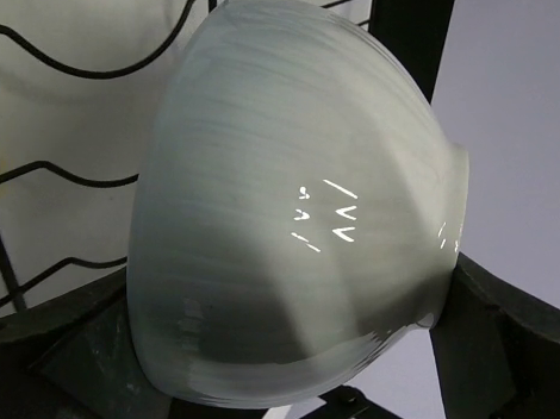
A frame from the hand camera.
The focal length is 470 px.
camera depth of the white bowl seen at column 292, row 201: 3.5 inches
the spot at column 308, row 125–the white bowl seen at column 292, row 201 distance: 0.6 inches
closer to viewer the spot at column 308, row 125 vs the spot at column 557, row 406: the spot at column 557, row 406
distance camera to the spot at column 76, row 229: 6.1 inches
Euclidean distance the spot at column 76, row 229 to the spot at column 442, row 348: 4.6 inches
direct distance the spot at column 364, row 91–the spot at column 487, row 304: 1.9 inches
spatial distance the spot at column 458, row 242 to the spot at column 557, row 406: 2.1 inches
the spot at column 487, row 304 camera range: 3.4 inches
